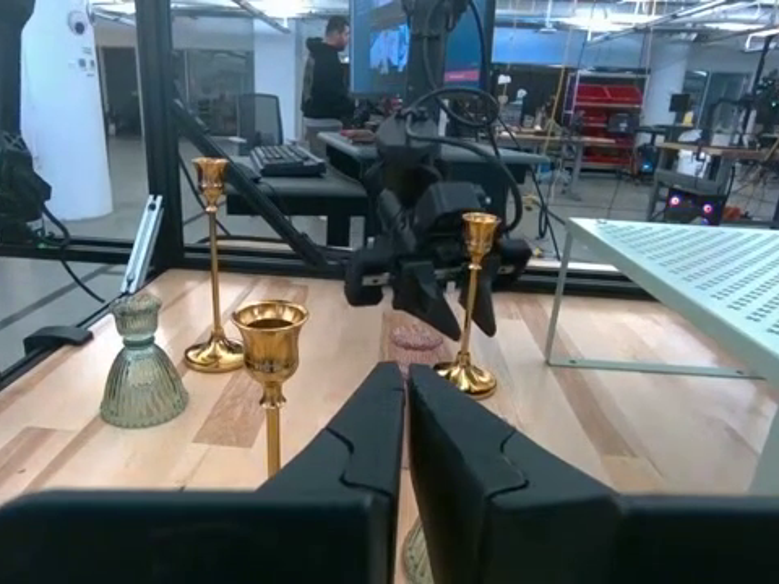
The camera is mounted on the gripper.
Which way should I jog the tool to line it up with the gold candle stick holder seen at (469, 307), left or right? -> right
Give the along-axis distance from the fingertip plane to the gold candle stick holder seen at (469, 307). -> 346 millimetres
